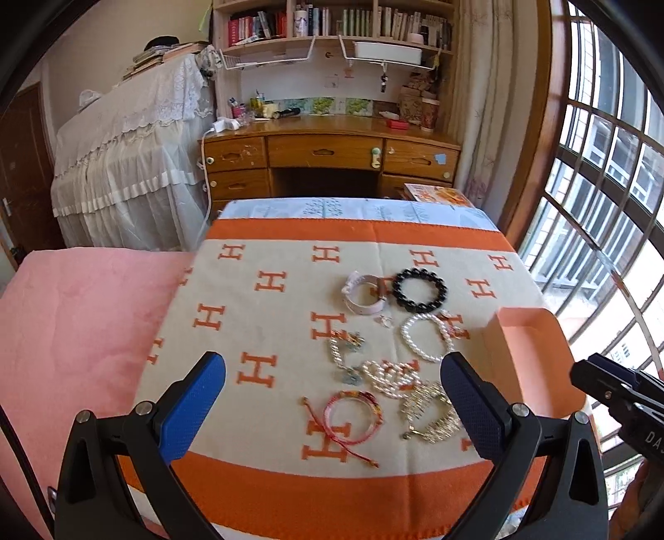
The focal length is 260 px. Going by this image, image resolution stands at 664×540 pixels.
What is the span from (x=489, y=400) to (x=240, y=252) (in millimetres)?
445

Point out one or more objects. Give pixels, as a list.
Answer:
- red cord bracelet (352, 413)
- beaded bracelet (429, 411)

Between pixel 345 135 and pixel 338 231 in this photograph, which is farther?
pixel 345 135

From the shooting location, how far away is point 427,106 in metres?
0.941

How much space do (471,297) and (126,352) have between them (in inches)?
27.31

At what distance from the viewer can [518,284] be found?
38.9 cm

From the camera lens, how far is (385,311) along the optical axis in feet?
1.156

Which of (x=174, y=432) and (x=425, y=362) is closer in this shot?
(x=174, y=432)

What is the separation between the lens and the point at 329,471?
8.09 inches

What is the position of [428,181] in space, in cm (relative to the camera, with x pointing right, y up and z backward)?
(43.6, 44.8, -101.5)

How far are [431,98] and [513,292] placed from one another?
1250 mm

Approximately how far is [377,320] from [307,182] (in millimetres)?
966

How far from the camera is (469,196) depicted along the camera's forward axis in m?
1.011

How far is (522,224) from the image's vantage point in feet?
2.601

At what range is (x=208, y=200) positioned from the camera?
113.6cm

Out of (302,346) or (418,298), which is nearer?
(302,346)

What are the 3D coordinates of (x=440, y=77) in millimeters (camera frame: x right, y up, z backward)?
(591, 1095, -939)

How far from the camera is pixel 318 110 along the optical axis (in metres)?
1.278
